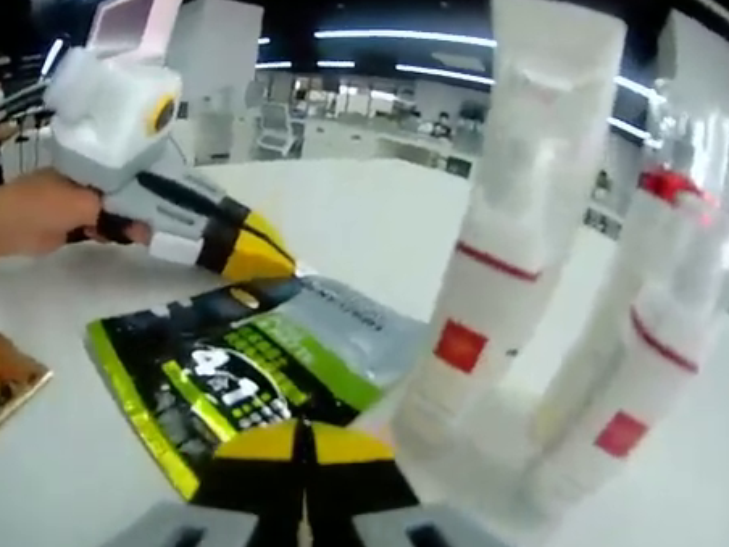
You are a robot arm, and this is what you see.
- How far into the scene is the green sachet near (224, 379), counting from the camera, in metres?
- roughly 0.133m
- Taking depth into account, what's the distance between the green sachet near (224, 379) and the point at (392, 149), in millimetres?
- roughly 2849mm
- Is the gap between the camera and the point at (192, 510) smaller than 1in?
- no
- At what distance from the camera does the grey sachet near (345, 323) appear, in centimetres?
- roughly 19.3cm
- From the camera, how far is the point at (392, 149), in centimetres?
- roughly 274.5cm
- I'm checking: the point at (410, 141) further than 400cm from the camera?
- no
